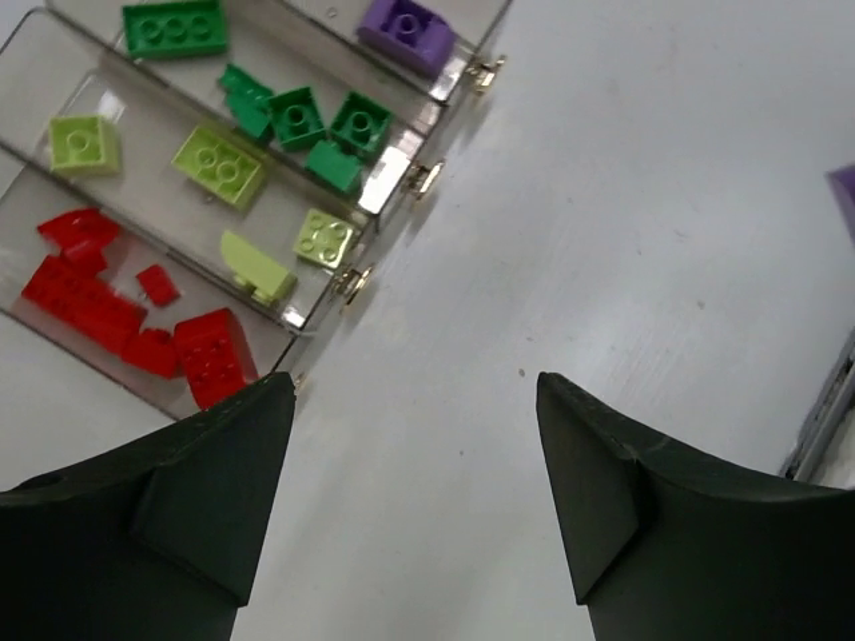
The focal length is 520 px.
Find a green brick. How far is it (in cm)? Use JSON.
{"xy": [209, 159], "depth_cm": 33.9}
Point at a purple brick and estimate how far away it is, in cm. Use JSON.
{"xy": [398, 27], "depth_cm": 34.6}
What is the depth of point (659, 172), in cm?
38.5
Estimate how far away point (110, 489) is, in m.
0.070
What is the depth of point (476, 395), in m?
0.370
